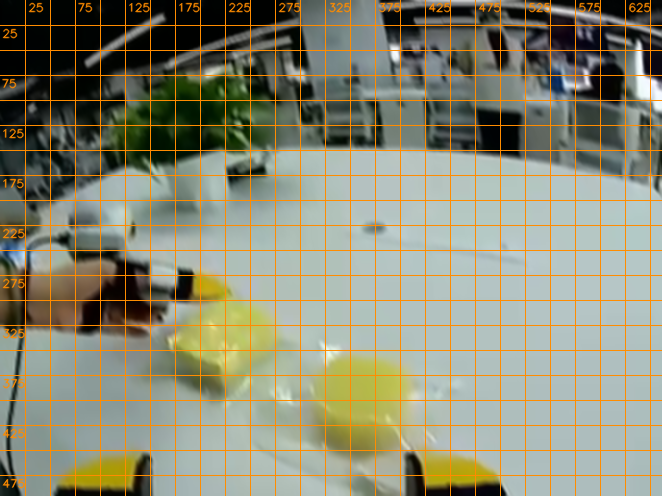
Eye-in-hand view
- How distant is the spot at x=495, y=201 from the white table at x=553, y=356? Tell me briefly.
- It's about 42.3 cm.
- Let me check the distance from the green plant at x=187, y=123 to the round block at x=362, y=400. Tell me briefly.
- It's about 66.3 cm.
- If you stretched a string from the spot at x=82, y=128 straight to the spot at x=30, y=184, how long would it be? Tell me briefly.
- My estimate is 123.7 cm.
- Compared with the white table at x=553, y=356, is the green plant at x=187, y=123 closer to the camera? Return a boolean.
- false
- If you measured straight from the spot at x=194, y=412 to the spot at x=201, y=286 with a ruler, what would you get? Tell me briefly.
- Around 13.5 cm, point to point.
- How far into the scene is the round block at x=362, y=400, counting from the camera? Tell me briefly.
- I'd say 25.4 cm.
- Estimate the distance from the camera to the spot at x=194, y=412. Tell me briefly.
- 30.1 cm from the camera.
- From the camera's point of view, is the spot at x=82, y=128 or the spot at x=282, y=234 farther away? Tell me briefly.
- The spot at x=82, y=128 is deeper.
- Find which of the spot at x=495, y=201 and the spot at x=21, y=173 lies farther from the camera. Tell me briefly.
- That's the spot at x=21, y=173.
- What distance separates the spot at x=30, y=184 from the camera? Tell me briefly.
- Maybe 414.4 cm.
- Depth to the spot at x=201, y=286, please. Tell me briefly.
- 37.2 cm, roughly.
